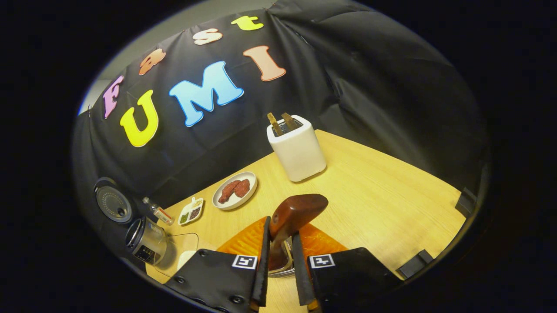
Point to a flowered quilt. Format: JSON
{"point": null}

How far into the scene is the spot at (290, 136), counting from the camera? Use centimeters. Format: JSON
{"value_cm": 33.3}

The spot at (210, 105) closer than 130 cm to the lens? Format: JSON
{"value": true}

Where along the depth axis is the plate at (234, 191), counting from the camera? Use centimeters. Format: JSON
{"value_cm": 50.5}

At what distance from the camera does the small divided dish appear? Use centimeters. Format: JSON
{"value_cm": 50.0}

